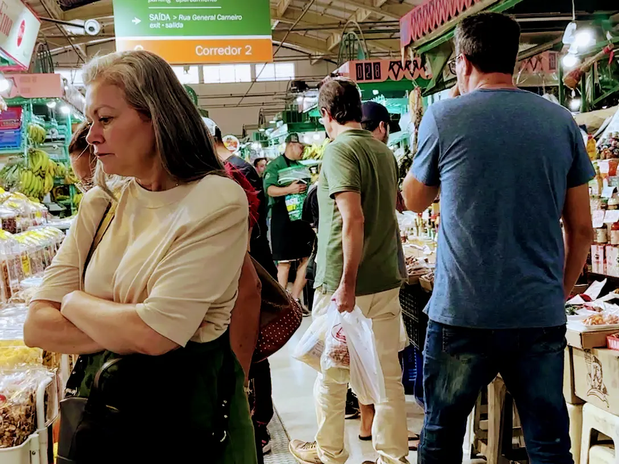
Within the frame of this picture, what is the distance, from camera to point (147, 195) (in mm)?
1416

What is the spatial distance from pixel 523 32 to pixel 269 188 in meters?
2.56

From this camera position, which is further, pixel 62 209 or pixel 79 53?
pixel 79 53

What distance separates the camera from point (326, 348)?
2928 mm

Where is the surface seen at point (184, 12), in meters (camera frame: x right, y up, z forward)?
(-1.26, 2.21, 6.58)

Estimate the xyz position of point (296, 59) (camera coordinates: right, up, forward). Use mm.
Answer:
(-470, 6058, 22906)

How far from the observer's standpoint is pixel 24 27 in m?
5.07

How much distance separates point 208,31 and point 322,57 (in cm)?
1509

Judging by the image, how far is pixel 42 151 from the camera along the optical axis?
27.3 feet

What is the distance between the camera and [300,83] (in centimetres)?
1232

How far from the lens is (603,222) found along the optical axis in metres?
2.96

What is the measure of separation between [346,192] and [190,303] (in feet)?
5.38

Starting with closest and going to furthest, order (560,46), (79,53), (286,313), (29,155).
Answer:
(286,313) → (560,46) → (29,155) → (79,53)

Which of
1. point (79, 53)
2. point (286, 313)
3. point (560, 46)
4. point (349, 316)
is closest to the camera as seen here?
point (286, 313)

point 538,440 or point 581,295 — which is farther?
point 581,295

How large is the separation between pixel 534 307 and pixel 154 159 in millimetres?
1153

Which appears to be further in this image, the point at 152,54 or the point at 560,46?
the point at 560,46

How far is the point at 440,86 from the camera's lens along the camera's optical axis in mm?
5297

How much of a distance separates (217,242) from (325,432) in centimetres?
199

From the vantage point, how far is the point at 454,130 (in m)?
1.91

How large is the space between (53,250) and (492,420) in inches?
114

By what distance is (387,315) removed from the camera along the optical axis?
9.85ft

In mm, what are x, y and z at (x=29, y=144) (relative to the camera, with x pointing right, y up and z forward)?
(-3580, 1112, 8328)
